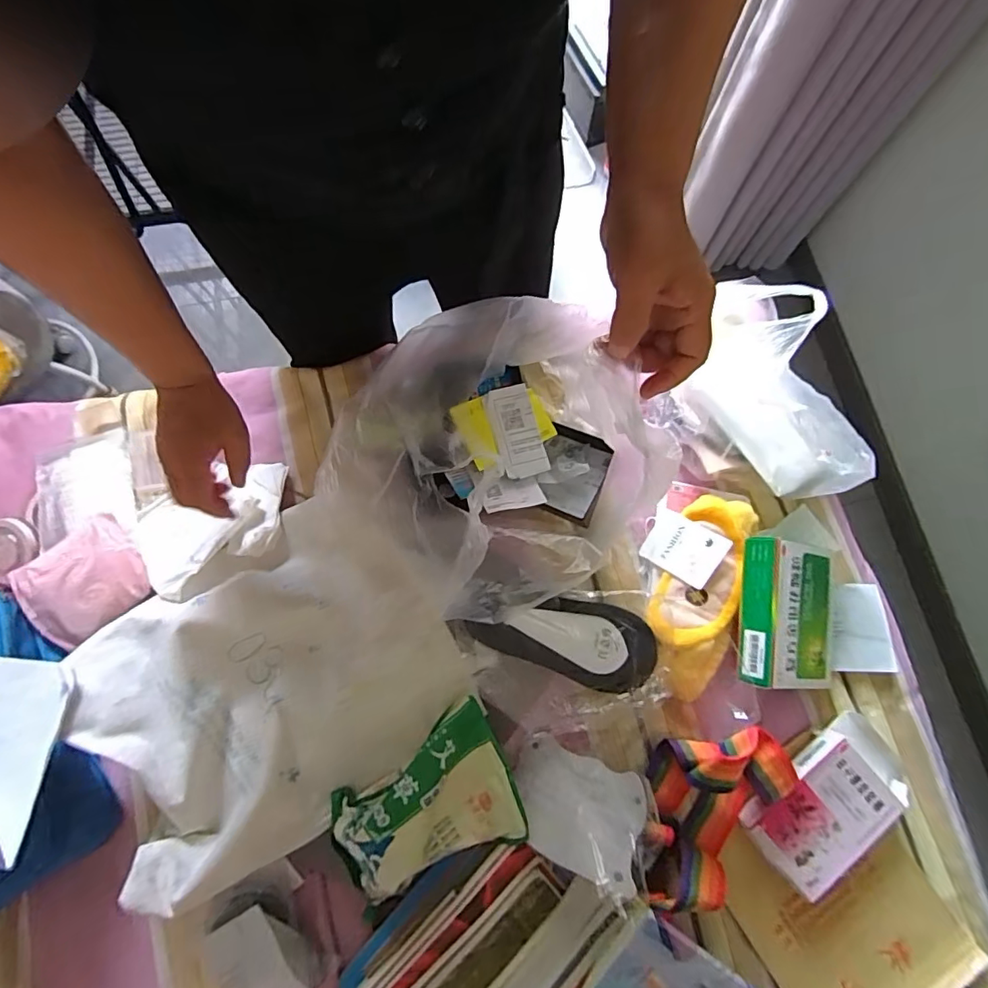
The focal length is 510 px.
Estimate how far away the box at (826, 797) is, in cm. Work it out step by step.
Edges: (771, 864), (889, 748)
True span: about 17.1 cm
Span in pixels = sqrt((889 - 771)^2 + (864 - 748)^2) = 165 px
Depth = focal length * true span / span in pixels = 510 * 17.1 / 165 = 52.9 cm
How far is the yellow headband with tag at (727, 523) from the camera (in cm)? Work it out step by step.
Edges: (733, 500), (677, 647)
True span: about 17.8 cm
Span in pixels = sqrt((733 - 677)^2 + (647 - 500)^2) = 157 px
Depth = focal length * true span / span in pixels = 510 * 17.8 / 157 = 57.8 cm
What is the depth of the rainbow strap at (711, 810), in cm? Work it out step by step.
Edges: (710, 741), (710, 912)
True span: about 16.9 cm
Span in pixels = 912 - 741 = 171 px
Depth = focal length * true span / span in pixels = 510 * 16.9 / 171 = 50.4 cm
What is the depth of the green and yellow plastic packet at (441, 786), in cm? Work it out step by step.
Edges: (332, 838), (506, 764)
True span: about 17.6 cm
Span in pixels = sqrt((506 - 332)^2 + (838 - 764)^2) = 189 px
Depth = focal length * true span / span in pixels = 510 * 17.6 / 189 = 47.5 cm
